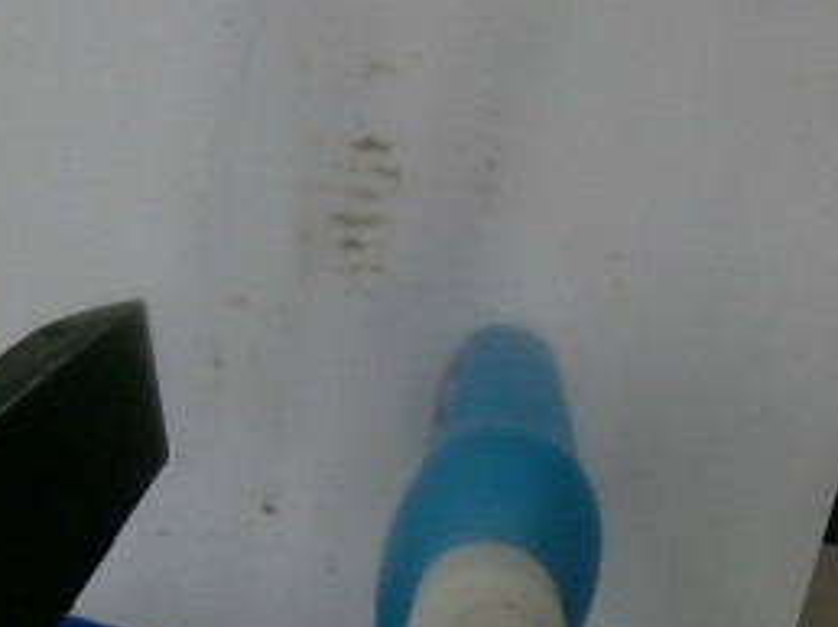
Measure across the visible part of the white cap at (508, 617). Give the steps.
True size ≈ 3.1 cm
Edge pixels: (410, 617), (563, 617)
Size in the image = 563 - 410 = 153 px
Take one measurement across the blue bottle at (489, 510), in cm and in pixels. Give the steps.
True size ≈ 4.7 cm
Edge pixels: (397, 510), (596, 510)
Size in the image = 596 - 397 = 199 px
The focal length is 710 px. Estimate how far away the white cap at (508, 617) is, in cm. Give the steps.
Distance = focal length × true size / size in the image = 710 × 3.1 / 153 = 14.4 cm
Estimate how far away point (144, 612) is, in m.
0.357
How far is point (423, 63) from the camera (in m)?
0.310
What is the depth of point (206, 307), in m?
0.333
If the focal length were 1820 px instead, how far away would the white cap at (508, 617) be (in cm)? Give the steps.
Distance = focal length × true size / size in the image = 1820 × 3.1 / 153 = 36.9 cm
